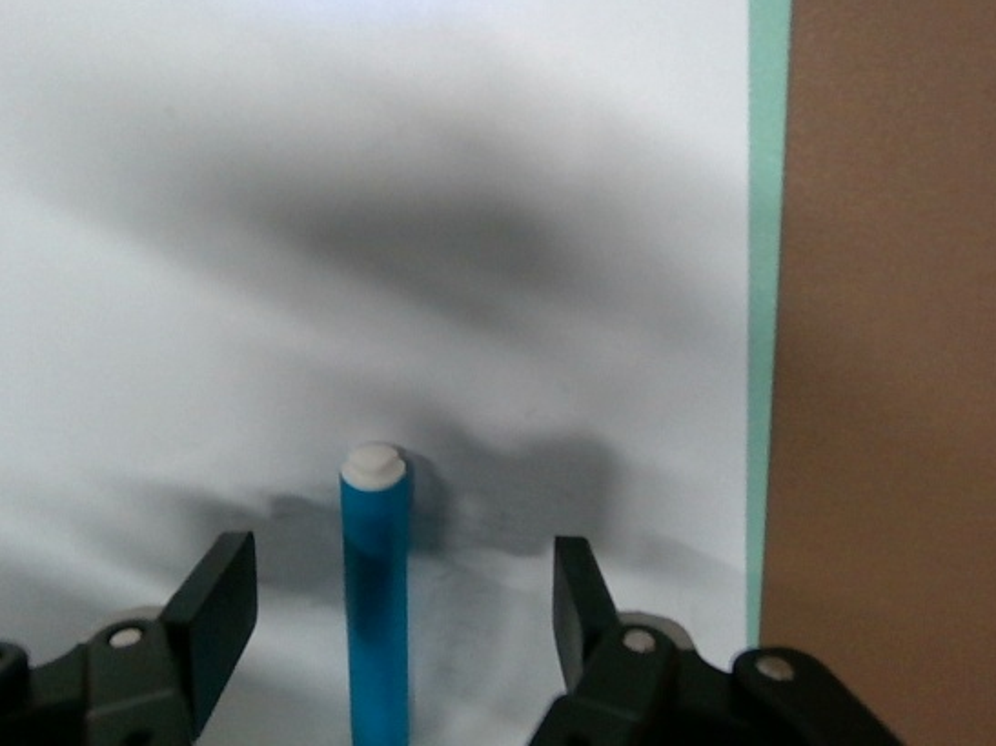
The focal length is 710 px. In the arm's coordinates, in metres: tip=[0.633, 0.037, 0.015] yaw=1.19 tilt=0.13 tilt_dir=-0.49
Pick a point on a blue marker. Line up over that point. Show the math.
Blue marker: pixel (374, 601)
Spot straight below the gripper: (411, 551)
Offset right in the picture ≈ -0.009 m
Offset up in the picture ≈ -0.011 m
Picture right, in the arm's axes = (cos(yaw), sin(yaw)) = (cos(1.19), sin(1.19)) = (0.372, 0.928)
Picture up, in the arm's axes = (-sin(yaw), cos(yaw)) = (-0.928, 0.372)
Move = offset right * picture right + offset up * picture up = -0.009 * (0.372, 0.928) + (-0.011) * (-0.928, 0.372) = (0.007, -0.012) m
New position = tip + move = (0.633, 0.037) + (0.007, -0.012) = (0.640, 0.025) m
Length of the move = sqrt(0.007^2 + (-0.012)^2) = 0.014 m
Lined up already (within 0.02 m)? 0.014 < 0.02, so yes
